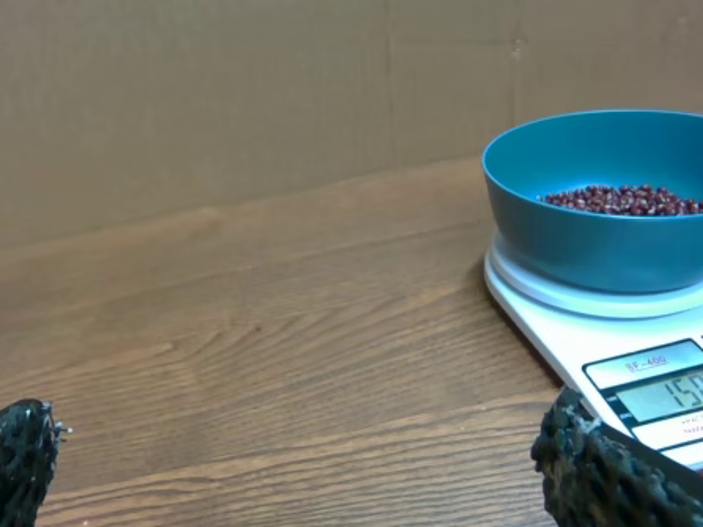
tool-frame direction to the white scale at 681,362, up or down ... down
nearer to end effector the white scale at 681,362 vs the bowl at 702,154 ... the white scale
